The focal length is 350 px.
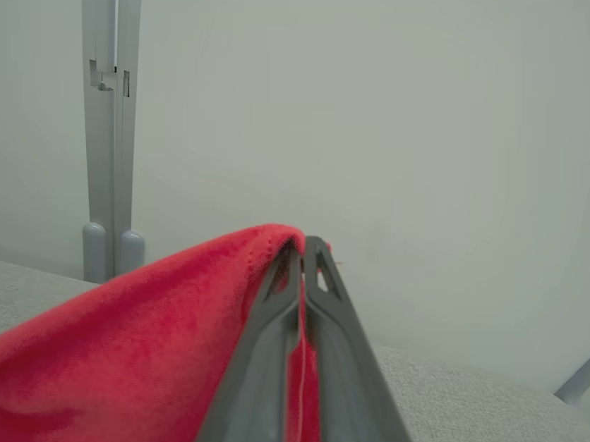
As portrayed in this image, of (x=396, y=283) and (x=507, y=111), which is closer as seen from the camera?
(x=507, y=111)

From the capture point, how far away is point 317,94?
1.620 feet

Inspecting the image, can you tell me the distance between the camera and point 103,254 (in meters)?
0.620

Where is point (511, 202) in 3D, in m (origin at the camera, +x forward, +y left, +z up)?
(0.566, -0.349, 0.029)

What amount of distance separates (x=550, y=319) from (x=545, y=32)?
52.6 cm

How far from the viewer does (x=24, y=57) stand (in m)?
0.476

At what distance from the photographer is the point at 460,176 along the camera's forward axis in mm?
546

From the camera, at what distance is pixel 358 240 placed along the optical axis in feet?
1.975

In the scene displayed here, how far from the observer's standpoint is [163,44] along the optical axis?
1.532 feet

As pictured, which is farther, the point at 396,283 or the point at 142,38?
the point at 396,283

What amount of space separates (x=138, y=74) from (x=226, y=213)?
243 mm

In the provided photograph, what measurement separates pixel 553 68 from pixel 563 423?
440 millimetres

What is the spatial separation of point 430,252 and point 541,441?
13.42 inches

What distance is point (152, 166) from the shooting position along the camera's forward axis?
0.548 metres

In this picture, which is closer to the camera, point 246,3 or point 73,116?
point 246,3

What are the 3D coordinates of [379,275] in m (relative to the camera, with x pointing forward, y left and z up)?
(0.636, -0.152, -0.100)

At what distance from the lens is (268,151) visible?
20.94 inches
